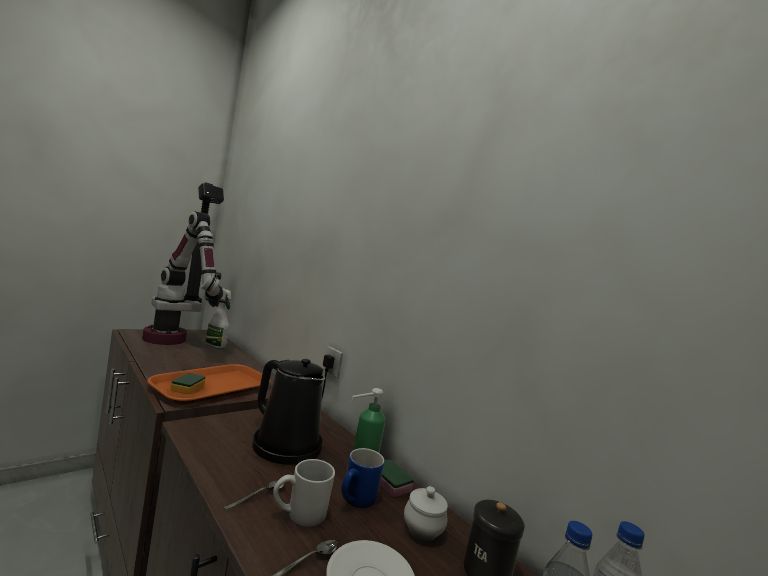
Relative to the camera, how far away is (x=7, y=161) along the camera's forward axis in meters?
1.571

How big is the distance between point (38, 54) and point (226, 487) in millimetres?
1961

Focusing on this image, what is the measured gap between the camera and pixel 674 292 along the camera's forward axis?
0.608 meters

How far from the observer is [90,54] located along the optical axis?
1.683 meters

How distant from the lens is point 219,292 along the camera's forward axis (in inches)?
62.61

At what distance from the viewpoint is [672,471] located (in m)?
0.591

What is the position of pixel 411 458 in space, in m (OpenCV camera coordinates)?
(0.072, 0.446, 0.977)

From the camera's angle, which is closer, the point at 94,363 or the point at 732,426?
the point at 732,426

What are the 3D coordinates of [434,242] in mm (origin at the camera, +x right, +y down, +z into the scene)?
(133, -120, 982)

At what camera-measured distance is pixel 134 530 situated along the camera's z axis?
3.660ft

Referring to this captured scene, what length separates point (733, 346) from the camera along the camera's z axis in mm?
553

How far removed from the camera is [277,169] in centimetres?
167.6

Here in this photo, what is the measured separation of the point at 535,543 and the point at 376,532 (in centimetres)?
31.2

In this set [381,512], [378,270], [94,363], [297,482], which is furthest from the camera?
[94,363]

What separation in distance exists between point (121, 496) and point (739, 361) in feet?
5.594

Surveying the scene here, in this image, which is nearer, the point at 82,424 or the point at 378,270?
the point at 378,270

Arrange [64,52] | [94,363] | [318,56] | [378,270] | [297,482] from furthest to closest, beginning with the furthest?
[94,363]
[64,52]
[318,56]
[378,270]
[297,482]

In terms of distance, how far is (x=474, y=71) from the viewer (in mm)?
935

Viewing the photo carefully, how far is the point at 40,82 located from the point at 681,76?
7.378 ft

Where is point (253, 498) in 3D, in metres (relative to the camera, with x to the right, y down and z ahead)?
(-0.271, 0.436, 0.776)

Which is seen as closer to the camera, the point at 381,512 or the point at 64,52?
the point at 381,512

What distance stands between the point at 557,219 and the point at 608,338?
0.249 meters

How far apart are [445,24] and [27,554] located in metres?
2.350
